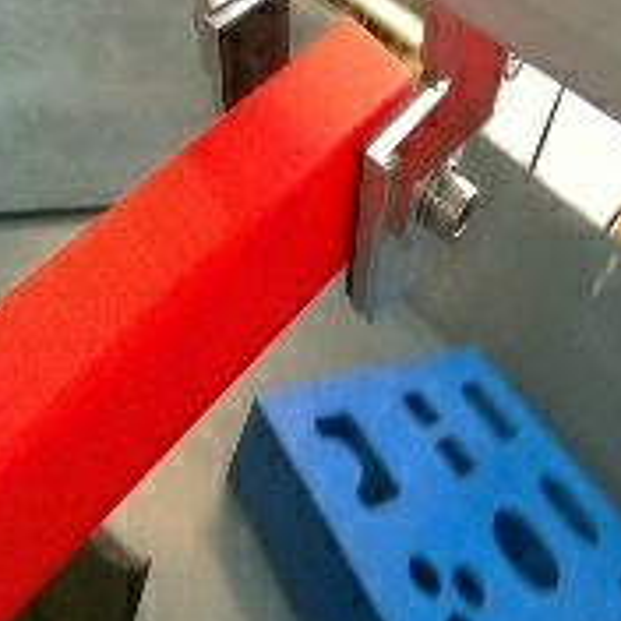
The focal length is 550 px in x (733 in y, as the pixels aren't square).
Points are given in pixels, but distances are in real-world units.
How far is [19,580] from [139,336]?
0.128 feet

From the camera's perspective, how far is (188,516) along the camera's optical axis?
0.973 ft

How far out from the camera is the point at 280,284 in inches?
4.52

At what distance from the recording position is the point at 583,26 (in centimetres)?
6.5

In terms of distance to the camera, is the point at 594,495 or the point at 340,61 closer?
the point at 340,61

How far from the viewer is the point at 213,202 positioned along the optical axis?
0.105 m

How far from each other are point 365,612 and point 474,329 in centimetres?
33.6

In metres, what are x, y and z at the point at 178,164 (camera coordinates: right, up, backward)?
(-0.027, 0.022, -0.110)

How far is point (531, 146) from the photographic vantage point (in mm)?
604

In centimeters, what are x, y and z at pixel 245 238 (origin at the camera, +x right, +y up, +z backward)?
(-1.2, 1.0, -10.3)

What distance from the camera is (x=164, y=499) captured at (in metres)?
0.297

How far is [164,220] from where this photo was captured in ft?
0.339

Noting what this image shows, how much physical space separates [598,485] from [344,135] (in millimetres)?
471

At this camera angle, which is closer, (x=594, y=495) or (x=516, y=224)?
(x=594, y=495)

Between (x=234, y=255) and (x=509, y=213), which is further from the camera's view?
(x=509, y=213)

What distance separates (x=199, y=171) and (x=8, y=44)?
1.238ft

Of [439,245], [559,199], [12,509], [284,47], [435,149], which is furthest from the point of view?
[439,245]

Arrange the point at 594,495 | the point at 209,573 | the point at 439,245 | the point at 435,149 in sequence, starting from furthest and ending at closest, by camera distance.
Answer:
the point at 439,245 > the point at 594,495 > the point at 209,573 > the point at 435,149

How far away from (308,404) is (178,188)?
0.222m

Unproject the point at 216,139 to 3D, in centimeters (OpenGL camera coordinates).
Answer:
(-1.9, 2.6, -11.2)

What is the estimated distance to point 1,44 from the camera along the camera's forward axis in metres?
0.396

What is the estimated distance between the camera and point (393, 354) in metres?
0.506

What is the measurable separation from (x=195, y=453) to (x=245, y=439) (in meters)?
0.037
